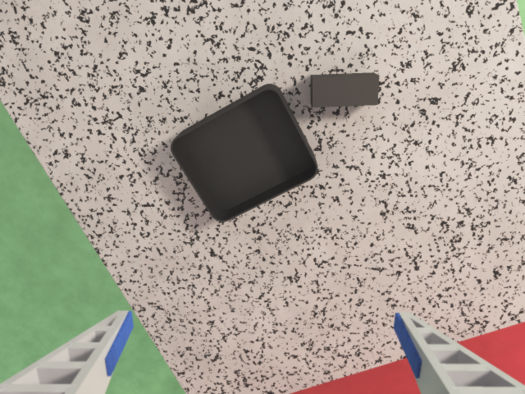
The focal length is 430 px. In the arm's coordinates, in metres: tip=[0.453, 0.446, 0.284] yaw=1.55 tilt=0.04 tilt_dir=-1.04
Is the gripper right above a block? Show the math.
Block: at (344, 89)
Going straight down, the gripper lands at: (273, 129)
Gap right in the image ~ 0.068 m
Gap up in the image ~ 0.045 m
Image right, in the arm's axes = (cos(yaw), sin(yaw)) = (cos(1.55), sin(1.55)) = (0.021, 1.000)
Image up, in the arm's axes = (-sin(yaw), cos(yaw)) = (-1.000, 0.021)
Move = gap right * image right + gap up * image up = 0.068 * (0.021, 1.000) + 0.045 * (-1.000, 0.021) = (-0.044, 0.069) m
Target = tip + move = (0.453, 0.446) + (-0.044, 0.069) = (0.409, 0.515) m
Distance to move = sqrt((-0.044)**2 + 0.069**2) = 0.082 m
Lined up (within 0.02 m)? 0.082 >= 0.02, so no
